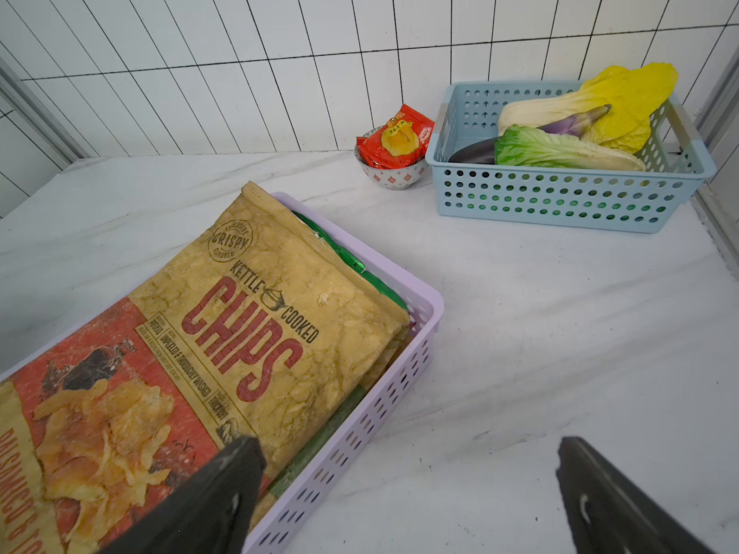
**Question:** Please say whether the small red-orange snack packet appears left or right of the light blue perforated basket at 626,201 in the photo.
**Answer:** left

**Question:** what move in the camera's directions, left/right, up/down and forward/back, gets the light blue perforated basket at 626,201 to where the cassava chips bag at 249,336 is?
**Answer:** 37.5 centimetres to the left, then 12.4 centimetres down, then 9.0 centimetres back

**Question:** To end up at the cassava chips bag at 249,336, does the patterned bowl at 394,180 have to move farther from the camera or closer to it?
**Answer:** closer

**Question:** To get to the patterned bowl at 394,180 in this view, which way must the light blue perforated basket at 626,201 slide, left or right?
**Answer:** left

